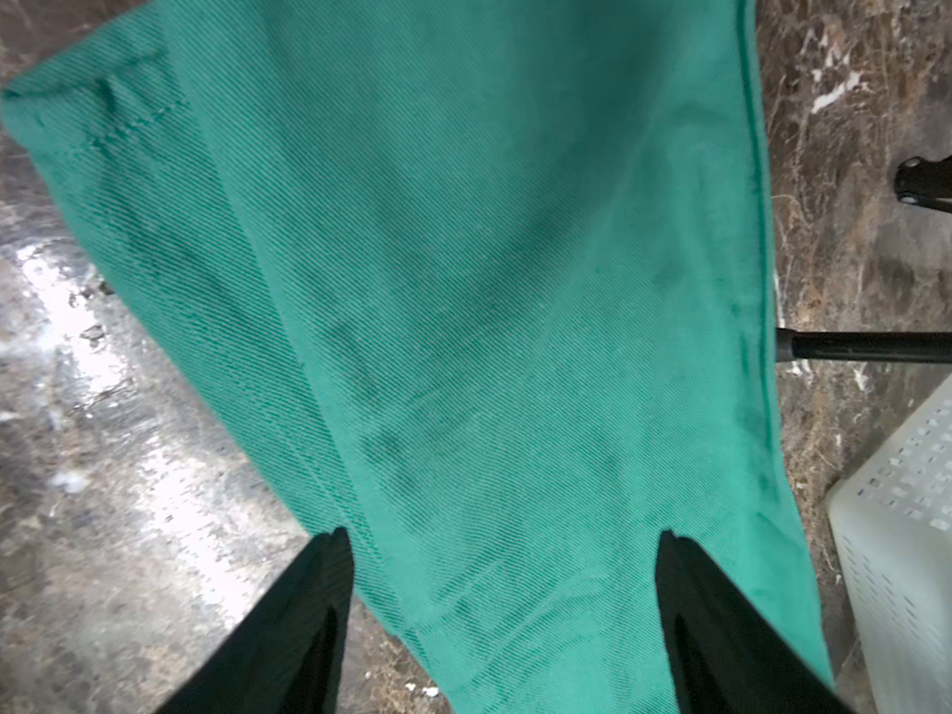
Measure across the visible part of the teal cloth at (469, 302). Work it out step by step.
Real span ≈ 25.9 cm
Edges: (155, 337), (770, 270)
Span in pixels = √((770 - 155)² + (337 - 270)²) = 619 px
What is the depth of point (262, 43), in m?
0.13
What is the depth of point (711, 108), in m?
0.20
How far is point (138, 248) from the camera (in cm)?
13.8
